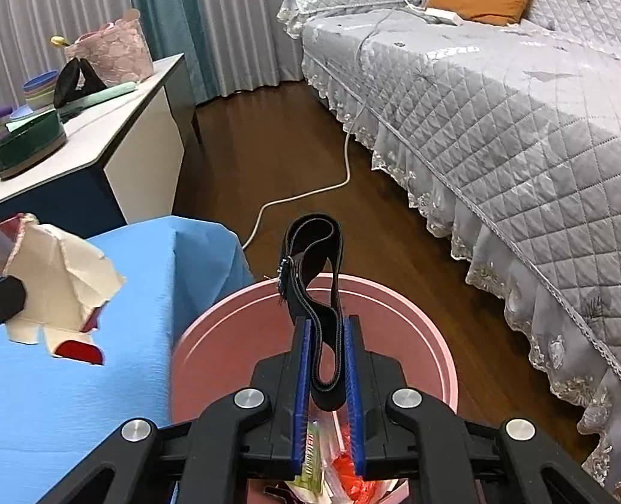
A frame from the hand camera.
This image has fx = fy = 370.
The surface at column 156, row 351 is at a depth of 280 millimeters.
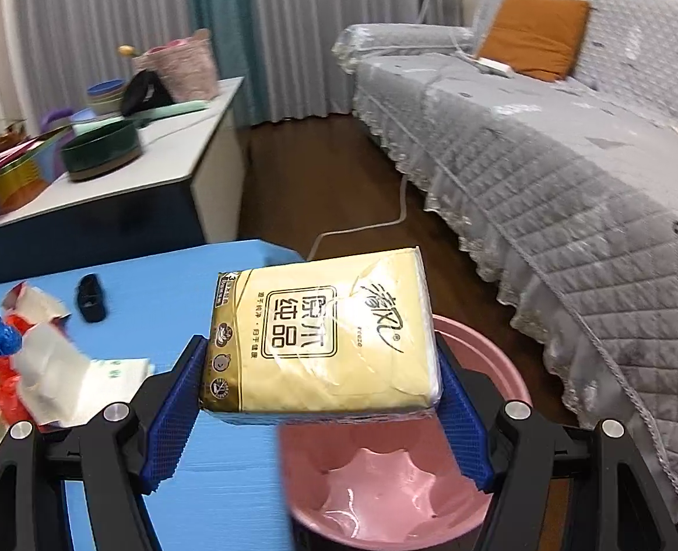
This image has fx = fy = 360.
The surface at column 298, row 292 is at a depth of 108 millimeters.
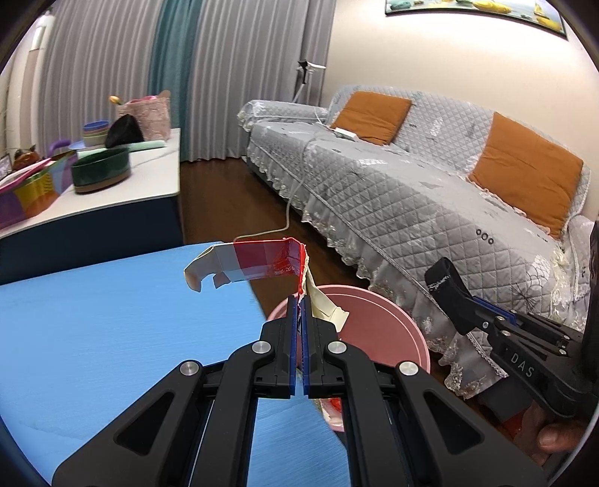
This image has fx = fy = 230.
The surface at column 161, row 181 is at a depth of 356 millimeters.
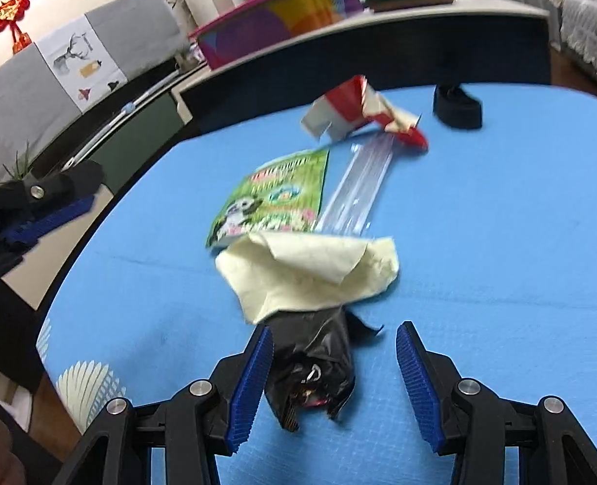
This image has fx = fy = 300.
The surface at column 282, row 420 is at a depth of 114 millimeters.
